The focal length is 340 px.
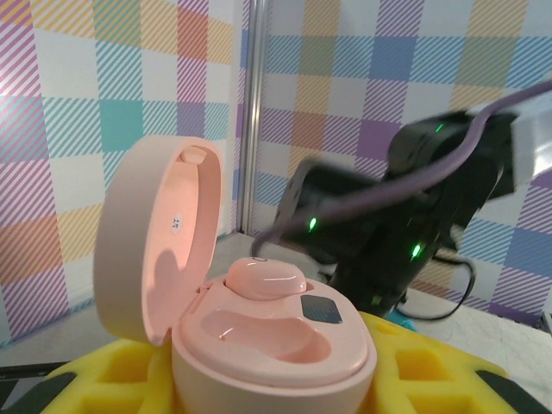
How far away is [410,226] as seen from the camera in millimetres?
246

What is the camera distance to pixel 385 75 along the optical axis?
0.740 metres

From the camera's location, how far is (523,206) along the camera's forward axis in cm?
66.9

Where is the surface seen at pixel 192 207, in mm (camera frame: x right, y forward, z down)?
(-22, 94, 0)

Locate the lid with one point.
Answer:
[154, 241]

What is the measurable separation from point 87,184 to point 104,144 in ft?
0.240

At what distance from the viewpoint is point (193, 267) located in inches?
3.78

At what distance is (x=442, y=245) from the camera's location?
0.254 metres

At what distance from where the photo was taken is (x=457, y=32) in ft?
2.159

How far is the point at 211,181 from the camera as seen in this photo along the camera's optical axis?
9.1cm

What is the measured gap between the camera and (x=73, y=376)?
0.058 m

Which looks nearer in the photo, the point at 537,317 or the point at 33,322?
the point at 33,322

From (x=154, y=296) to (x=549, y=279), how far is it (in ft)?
2.785

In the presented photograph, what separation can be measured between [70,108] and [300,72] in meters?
0.530

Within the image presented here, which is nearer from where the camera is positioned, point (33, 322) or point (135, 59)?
point (33, 322)

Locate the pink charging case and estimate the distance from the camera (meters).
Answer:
(276,345), 0.061 meters

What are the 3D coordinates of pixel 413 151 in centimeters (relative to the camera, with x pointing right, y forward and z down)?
(10.6, 25.0, -4.2)

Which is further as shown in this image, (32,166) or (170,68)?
(170,68)
